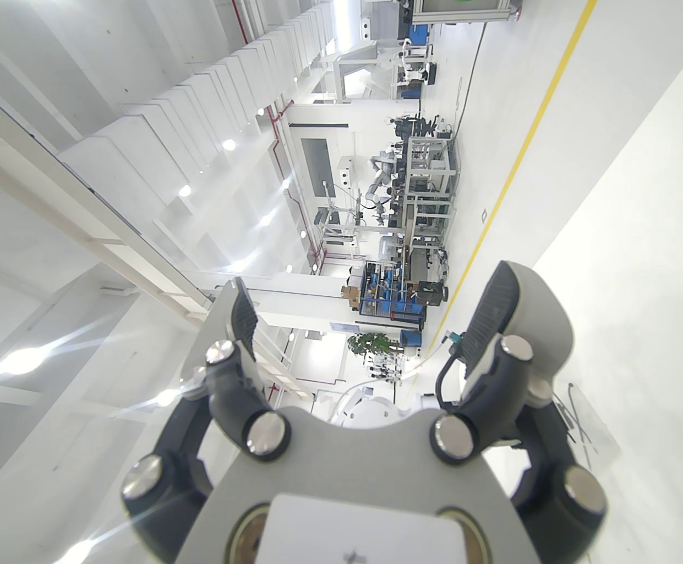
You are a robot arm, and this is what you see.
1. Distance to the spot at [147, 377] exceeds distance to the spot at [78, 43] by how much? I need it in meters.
Taking the spot at [78, 43] as the reference, the spot at [147, 377] is farther away by 2.24 meters.
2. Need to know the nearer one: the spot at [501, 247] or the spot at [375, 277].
From the camera's viewpoint, the closer of the spot at [501, 247] and the spot at [375, 277] is the spot at [501, 247].
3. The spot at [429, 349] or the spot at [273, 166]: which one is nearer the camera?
Looking at the spot at [429, 349] and the spot at [273, 166], what sits nearer the lens is the spot at [429, 349].
